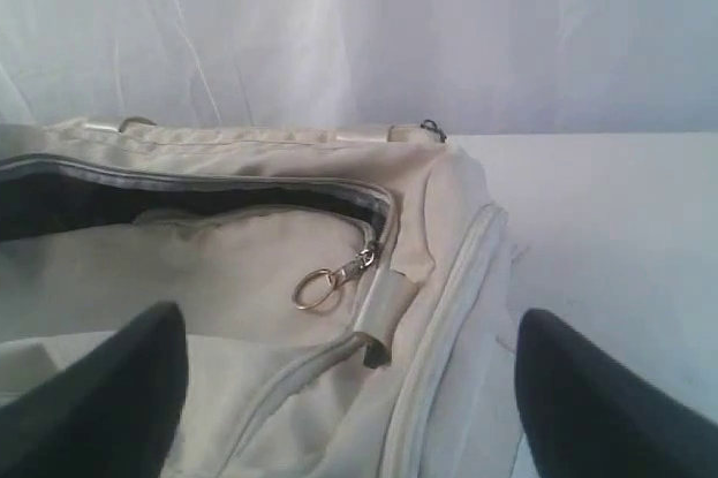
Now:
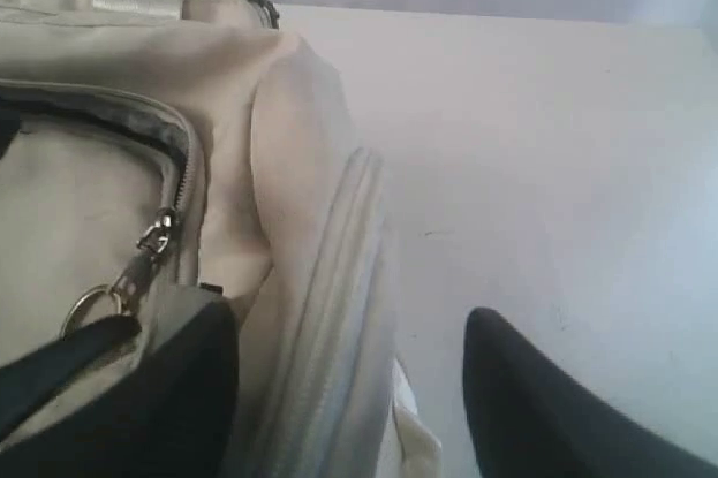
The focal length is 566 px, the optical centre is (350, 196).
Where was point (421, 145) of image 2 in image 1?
[565, 234]
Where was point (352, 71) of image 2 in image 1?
[507, 180]
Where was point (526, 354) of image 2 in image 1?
on the gripper
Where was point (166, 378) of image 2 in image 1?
on the gripper
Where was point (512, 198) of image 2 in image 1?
[647, 276]
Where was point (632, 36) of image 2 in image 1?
out of view
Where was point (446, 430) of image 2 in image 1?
hidden
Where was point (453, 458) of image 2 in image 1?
hidden
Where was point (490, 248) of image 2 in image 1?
[625, 314]
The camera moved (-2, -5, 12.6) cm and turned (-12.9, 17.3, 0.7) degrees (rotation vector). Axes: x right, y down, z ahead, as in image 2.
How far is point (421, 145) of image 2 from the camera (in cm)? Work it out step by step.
Same point in image 1: (565, 234)
Lens distortion: small
Corrected for the turn = (565, 234) rotated by (12.9, -17.3, -0.7) degrees = (385, 105)
Parallax in y = 105 - 145 = -40 px
Pixels from centre = 105 - 196 = -91 px
Depth = (focal length × move down - pixels from centre × move ahead) / parallax = (566 × (-5) - (-91) × 12.6) / (-40) = (-2830 - (-1146.6)) / (-40) = -1683.4 / (-40) = 42.1 cm
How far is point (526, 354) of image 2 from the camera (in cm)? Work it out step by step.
Same point in image 1: it moves with the camera, so can't triangulate
Depth ≈ 9.7 cm
